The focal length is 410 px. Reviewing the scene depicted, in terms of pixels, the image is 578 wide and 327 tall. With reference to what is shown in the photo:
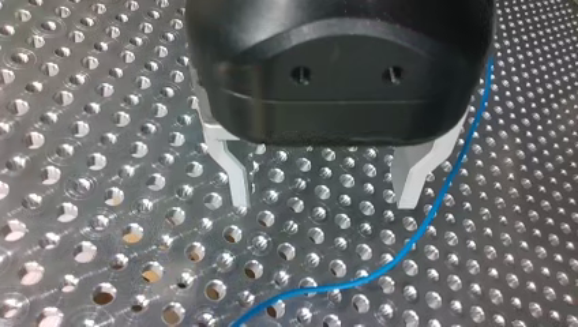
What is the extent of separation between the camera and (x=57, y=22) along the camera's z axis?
0.749ft

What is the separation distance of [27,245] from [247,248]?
0.296 feet

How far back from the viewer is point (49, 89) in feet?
0.674

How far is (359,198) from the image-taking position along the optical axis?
24.0 centimetres

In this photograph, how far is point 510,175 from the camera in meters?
0.306

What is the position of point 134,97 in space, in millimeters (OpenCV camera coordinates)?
(-85, -42, 222)

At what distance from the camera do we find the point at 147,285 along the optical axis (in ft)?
0.569

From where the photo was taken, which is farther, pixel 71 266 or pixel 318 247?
pixel 318 247

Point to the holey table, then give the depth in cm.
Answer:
[102, 205], 18.5 cm

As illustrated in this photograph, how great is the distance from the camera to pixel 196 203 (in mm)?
201

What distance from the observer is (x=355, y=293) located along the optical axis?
20.6cm

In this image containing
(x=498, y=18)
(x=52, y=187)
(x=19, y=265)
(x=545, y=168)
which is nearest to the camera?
(x=19, y=265)

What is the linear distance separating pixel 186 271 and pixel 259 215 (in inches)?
1.83

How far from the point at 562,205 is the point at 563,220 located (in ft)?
0.047

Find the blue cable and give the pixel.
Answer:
[408,245]

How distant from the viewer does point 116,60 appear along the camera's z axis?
9.03 inches

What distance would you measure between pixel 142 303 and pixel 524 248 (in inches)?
9.17

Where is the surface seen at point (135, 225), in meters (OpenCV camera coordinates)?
(-0.070, 0.022, 0.185)

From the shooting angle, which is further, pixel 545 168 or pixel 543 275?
pixel 545 168
